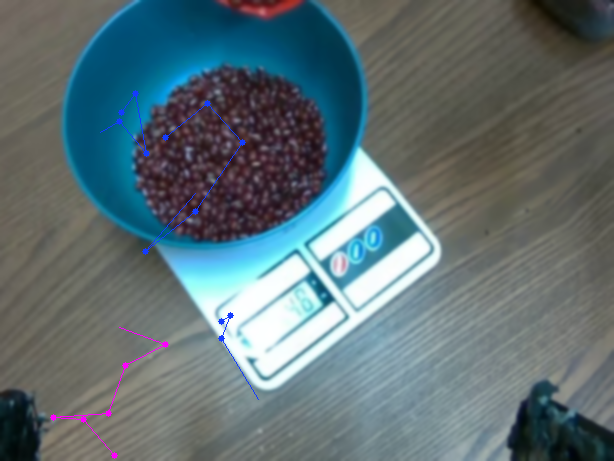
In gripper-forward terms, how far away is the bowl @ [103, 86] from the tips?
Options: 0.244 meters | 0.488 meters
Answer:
0.244 meters
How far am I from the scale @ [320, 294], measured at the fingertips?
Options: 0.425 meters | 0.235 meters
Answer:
0.235 meters
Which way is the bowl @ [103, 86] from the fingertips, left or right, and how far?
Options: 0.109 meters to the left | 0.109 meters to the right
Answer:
0.109 meters to the left
